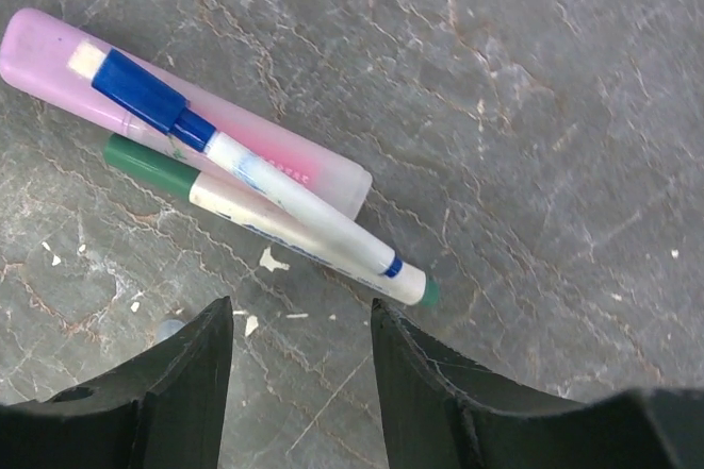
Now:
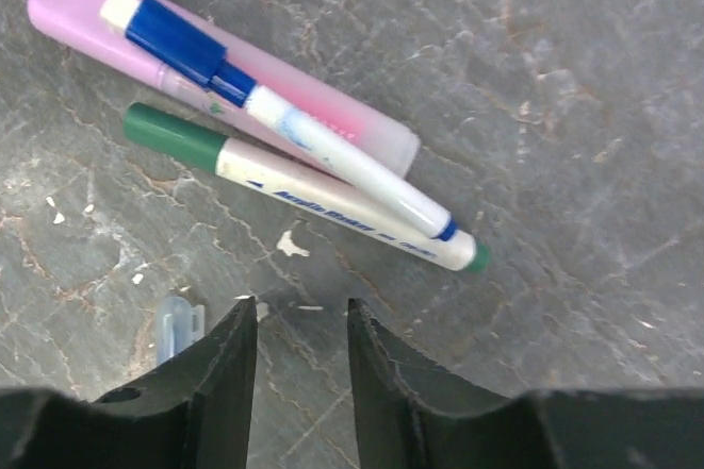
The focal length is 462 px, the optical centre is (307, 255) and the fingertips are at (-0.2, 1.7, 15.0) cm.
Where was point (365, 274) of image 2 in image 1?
[344, 280]
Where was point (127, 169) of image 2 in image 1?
[111, 208]
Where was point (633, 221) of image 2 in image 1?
[595, 202]
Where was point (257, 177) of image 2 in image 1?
[225, 210]
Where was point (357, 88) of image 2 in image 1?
[316, 108]
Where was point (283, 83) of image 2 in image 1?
[240, 127]
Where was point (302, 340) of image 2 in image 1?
[292, 345]
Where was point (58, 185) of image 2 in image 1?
[50, 230]
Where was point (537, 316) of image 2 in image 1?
[511, 300]
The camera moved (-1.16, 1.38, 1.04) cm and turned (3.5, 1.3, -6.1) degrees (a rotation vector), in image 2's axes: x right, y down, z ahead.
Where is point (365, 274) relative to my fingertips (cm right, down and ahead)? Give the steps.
In image 1: (344, 280)
Lens distortion: small
With the camera's turn undone = (344, 280) rotated by (-3.5, -1.3, 6.1) degrees = (329, 312)
Shift in y = 312 - 274 = 38 px
Pixels from centre = 312 - 255 = 57 px
Depth = (focal length * move down - pixels from centre * move ahead) / shift = (462 * 1.38 - 57 * 1.04) / 38 = (637.56 - 59.28) / 38 = 578.28 / 38 = 15.2 cm
Right of the camera = (x - centre x) * depth / focal length = (365 - 307) * 15.2 / 462 = 1.9 cm
Down from the camera = (y - centre y) * depth / focal length = (274 - 255) * 15.2 / 462 = 0.6 cm
Offset = (right, down, depth) - fingertips = (1.9, 0.6, 15.2) - (-0.2, 1.7, 15.0) = (2.1, -1.1, 0.2) cm
Would closing now pinch that exact spot? maybe
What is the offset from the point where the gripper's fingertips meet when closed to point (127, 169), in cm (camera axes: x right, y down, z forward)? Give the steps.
In image 1: (111, 208)
Lens distortion: small
With the camera's turn undone = (111, 208) rotated by (-3.5, -1.3, 6.1) degrees = (104, 215)
Shift in y = 215 - 169 = 46 px
Pixels from centre = 215 - 255 = -40 px
Depth = (focal length * move down - pixels from centre * move ahead) / shift = (462 * 1.38 - (-40) * 1.04) / 46 = (637.56 - (-41.6)) / 46 = 679.16 / 46 = 14.8 cm
Right of the camera = (x - centre x) * depth / focal length = (127 - 307) * 14.8 / 462 = -5.8 cm
Down from the camera = (y - centre y) * depth / focal length = (169 - 255) * 14.8 / 462 = -2.8 cm
Offset = (right, down, depth) - fingertips = (-5.8, -2.8, 14.8) - (-0.2, 1.7, 15.0) = (-5.6, -4.5, -0.2) cm
Would closing now pinch that exact spot? no
